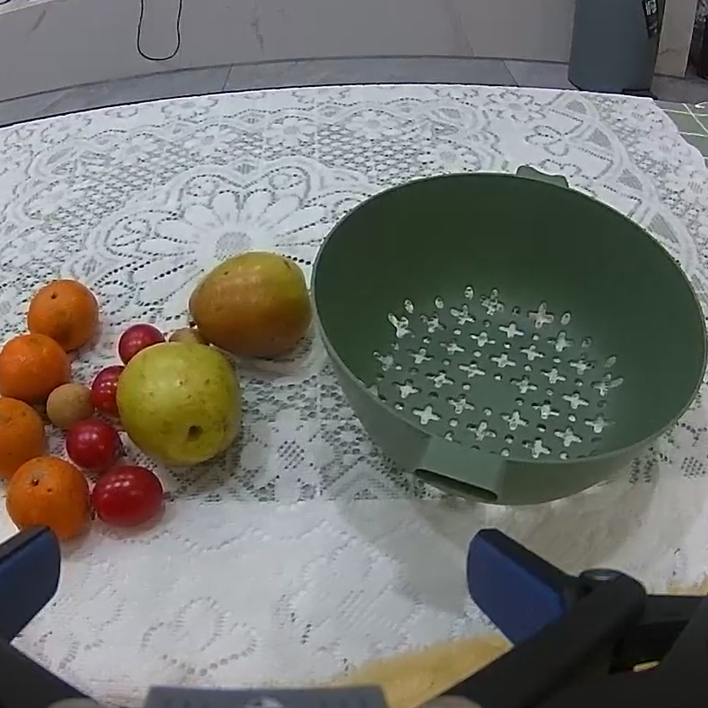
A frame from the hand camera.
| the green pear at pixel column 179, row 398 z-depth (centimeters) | 30 |
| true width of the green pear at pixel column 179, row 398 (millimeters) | 63 |
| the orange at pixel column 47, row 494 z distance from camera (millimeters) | 293 |
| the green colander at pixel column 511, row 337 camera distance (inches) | 14 |
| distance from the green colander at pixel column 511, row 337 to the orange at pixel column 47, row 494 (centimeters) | 28 |
